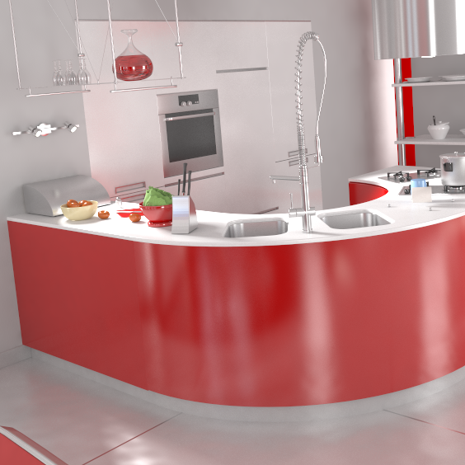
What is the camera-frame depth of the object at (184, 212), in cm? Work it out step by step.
Edge pixels: (184, 195), (184, 233)
True size across the view ≈ 18.8 cm
Apparent size = 233 − 195 = 38 px
Focal length ≈ 730 px
Depth = focal length × true size ÷ apparent size = 730 × 18.8 ÷ 38 = 361.2 cm
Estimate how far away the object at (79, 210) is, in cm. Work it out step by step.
Edge pixels: (61, 209), (98, 205)
True size across the view ≈ 20.9 cm
Apparent size = √((98 − 61)² + (209 − 205)²) = 37 px
Depth = focal length × true size ÷ apparent size = 730 × 20.9 ÷ 37 = 412.4 cm
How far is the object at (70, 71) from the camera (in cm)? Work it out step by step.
Edge pixels: (69, 60), (72, 85)
True size across the view ≈ 14.0 cm
Apparent size = √((72 − 69)² + (85 − 60)²) = 25 px
Depth = focal length × true size ÷ apparent size = 730 × 14.0 ÷ 25 = 408.8 cm
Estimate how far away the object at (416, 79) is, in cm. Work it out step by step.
Edge pixels: (404, 80), (431, 79)
True size across the view ≈ 24.3 cm
Apparent size = √((431 − 404)² + (80 − 79)²) = 27 px
Depth = focal length × true size ÷ apparent size = 730 × 24.3 ÷ 27 = 657.0 cm
